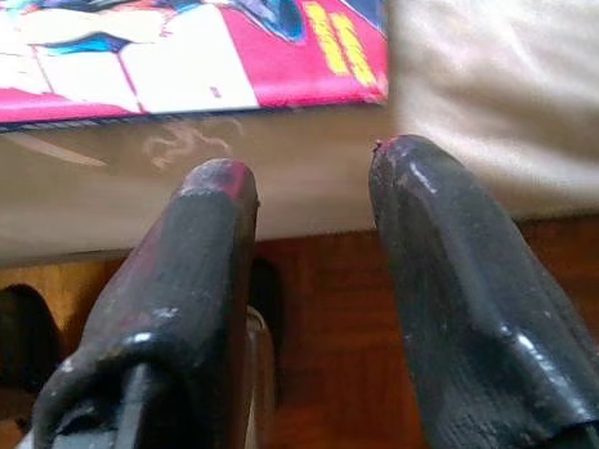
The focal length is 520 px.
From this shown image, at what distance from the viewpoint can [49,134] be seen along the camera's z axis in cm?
22.0

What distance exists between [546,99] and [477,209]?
17.2 cm

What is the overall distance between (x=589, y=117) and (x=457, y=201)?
18.1cm

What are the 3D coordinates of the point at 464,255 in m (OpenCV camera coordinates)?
(0.020, 0.004, 0.063)

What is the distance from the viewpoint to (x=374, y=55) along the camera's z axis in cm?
20.3

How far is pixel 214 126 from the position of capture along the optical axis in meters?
0.218

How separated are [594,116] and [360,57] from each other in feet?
0.336

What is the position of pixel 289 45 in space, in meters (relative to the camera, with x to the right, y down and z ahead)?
(-0.004, -0.070, 0.203)

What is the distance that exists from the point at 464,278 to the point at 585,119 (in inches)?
7.49

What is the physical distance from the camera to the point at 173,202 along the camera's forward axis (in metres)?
0.078

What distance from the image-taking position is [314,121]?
0.712ft

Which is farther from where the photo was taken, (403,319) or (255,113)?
(255,113)

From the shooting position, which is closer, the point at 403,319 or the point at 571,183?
the point at 403,319

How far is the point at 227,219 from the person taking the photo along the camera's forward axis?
7.1 centimetres

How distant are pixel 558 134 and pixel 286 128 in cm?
11.7

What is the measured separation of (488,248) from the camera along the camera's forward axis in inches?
2.49

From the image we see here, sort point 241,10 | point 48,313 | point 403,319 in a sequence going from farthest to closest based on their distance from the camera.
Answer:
point 48,313 > point 241,10 > point 403,319

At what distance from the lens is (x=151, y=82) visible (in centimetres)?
20.5

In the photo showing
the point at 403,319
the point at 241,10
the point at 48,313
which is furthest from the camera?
the point at 48,313

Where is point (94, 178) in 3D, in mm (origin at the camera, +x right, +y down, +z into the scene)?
(-91, -21, 229)

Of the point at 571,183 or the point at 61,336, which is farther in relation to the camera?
the point at 61,336

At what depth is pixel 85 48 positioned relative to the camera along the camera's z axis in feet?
0.675

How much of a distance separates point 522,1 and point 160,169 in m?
0.165
